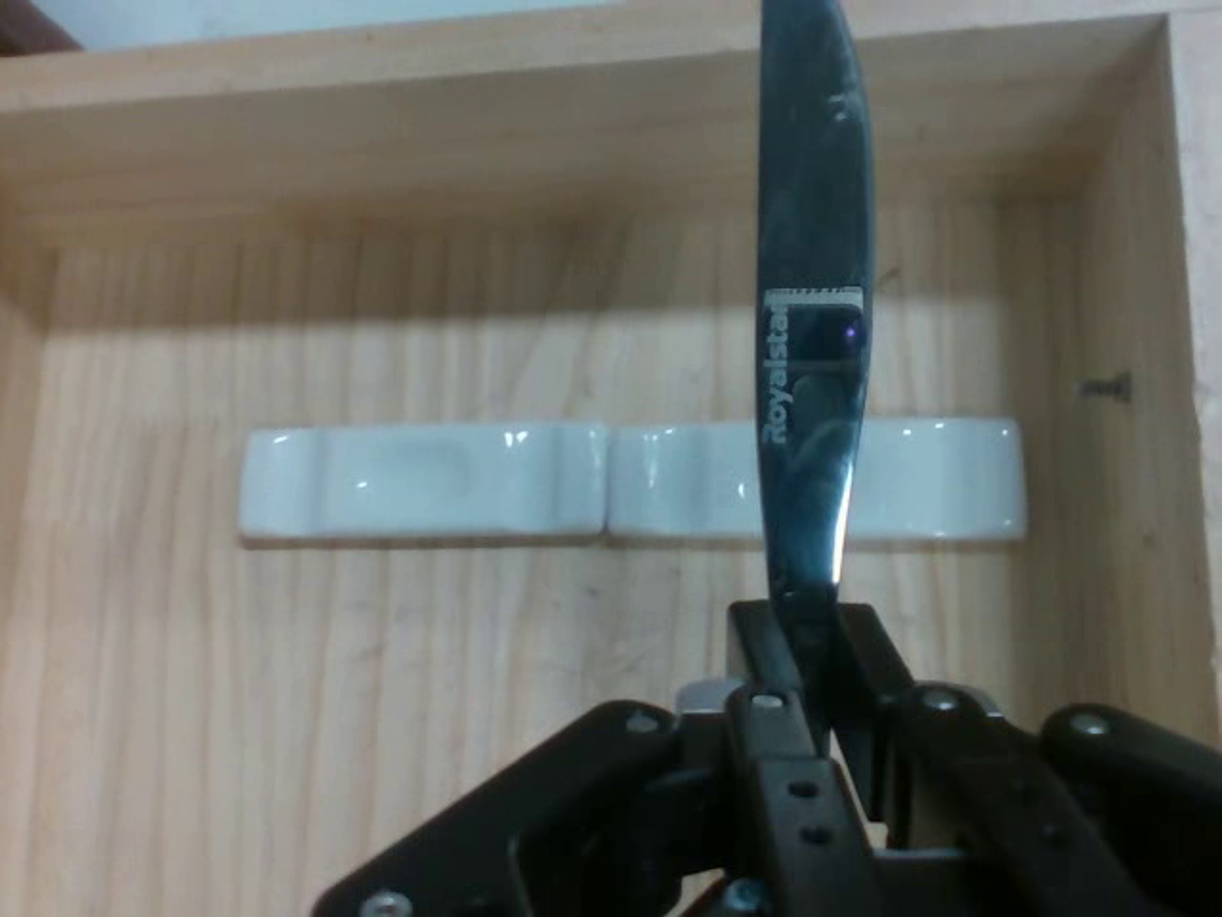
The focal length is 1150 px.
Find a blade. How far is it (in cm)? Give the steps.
Location: (816, 170)
Edge pixels: (759, 307), (870, 309)
Size in the image = √((870 − 759)² + (309 − 307)²) = 111 px
Real size ≈ 1.6 cm
Depth = focal length × real size ÷ size in the image = 1150 × 1.6 ÷ 111 = 16.6 cm
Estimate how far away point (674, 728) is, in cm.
13.4
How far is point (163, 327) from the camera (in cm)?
37.9
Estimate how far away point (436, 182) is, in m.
0.33
